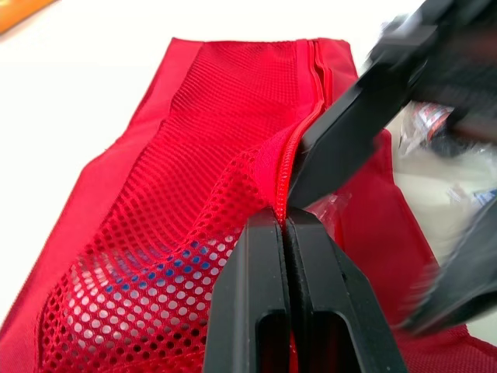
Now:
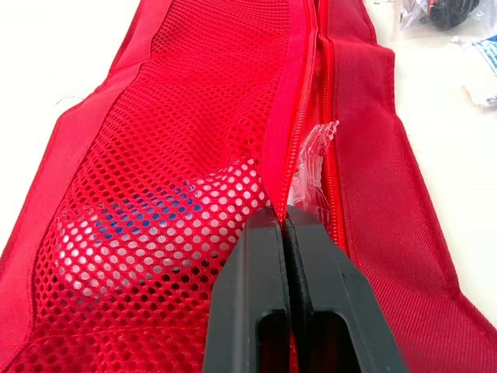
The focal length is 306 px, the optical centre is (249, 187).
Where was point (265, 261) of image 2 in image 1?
on the gripper
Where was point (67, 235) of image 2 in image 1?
moved
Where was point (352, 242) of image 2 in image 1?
out of view
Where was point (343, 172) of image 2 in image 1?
hidden
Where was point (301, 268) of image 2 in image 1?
on the gripper
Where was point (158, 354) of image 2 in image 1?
out of view
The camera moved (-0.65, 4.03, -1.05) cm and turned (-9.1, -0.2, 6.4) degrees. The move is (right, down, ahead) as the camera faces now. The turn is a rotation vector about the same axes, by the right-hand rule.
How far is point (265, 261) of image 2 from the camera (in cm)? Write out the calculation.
Same point in image 1: it moves with the camera, so can't triangulate
Estimated depth ≈ 6.5 cm
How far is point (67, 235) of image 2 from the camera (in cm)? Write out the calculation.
Same point in image 1: it moved, so can't triangulate
Estimated depth ≈ 11.1 cm
